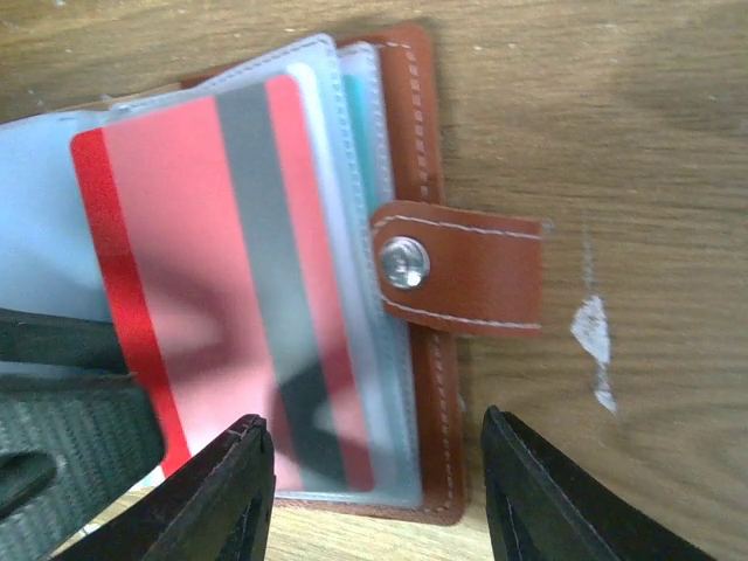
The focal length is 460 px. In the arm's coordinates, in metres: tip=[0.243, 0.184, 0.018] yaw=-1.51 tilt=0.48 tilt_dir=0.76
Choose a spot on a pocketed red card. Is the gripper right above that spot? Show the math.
Pocketed red card: pixel (201, 195)
Spot straight below the gripper: (378, 439)
Error right in the picture ≈ -0.034 m
Error up in the picture ≈ 0.051 m
Picture right, in the arm's axes = (cos(yaw), sin(yaw)) = (cos(-1.51), sin(-1.51)) = (0.061, -0.998)
Picture up, in the arm's axes = (-sin(yaw), cos(yaw)) = (0.998, 0.061)
Move = error right × picture right + error up × picture up = -0.034 × (0.061, -0.998) + 0.051 × (0.998, 0.061) = (0.049, 0.037) m
New position = tip + move = (0.243, 0.184) + (0.049, 0.037) = (0.292, 0.221) m
Distance to move = √(0.049² + 0.037²) = 0.061 m
Lined up (within 0.02 m)? 0.061 ≥ 0.02, so no
